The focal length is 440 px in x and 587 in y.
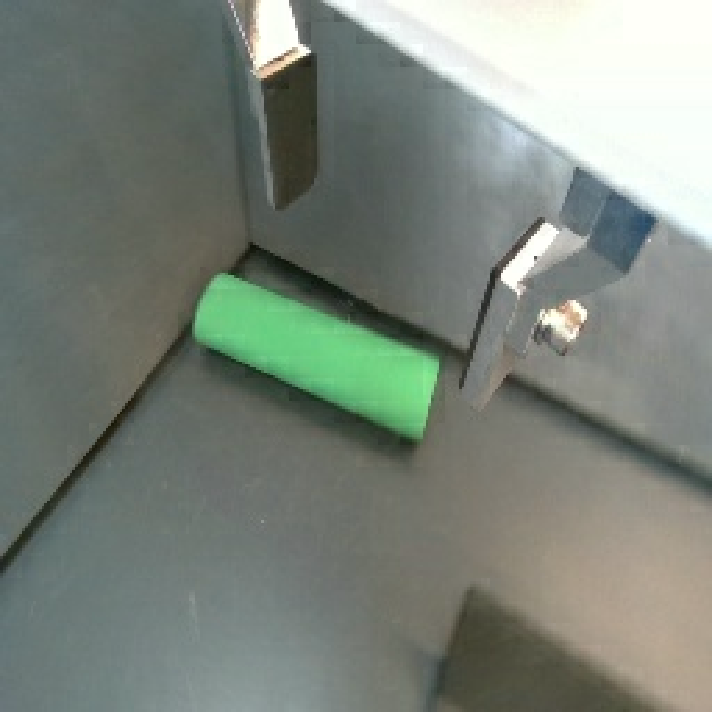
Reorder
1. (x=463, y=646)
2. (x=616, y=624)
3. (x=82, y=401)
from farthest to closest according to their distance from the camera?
(x=82, y=401) > (x=616, y=624) > (x=463, y=646)

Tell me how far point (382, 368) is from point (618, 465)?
0.15 meters

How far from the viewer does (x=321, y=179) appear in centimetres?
31.4

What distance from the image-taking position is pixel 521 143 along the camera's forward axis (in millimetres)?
273

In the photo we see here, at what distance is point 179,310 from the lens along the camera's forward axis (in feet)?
0.95

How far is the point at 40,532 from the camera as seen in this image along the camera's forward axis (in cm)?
22.8

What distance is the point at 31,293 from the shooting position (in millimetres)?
233

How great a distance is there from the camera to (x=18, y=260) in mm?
229

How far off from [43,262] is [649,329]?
0.35 m

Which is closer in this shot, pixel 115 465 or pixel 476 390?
pixel 476 390

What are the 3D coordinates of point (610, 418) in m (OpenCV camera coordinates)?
(0.158, 0.027, 0.259)

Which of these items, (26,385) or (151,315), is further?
(151,315)

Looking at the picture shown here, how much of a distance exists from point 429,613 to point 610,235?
6.62 inches

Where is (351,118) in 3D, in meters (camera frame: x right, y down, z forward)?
(0.003, -0.127, 0.306)

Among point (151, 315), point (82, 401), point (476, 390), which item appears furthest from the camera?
point (151, 315)

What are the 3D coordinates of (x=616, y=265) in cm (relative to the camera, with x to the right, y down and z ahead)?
(5.8, -1.5, 9.3)

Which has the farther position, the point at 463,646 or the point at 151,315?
the point at 151,315

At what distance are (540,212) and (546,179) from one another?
1.6 cm

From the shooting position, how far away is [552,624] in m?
0.21

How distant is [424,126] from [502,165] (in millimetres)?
55

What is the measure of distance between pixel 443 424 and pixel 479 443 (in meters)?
0.02

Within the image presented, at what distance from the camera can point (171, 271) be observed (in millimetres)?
288

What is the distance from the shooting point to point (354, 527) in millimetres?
235
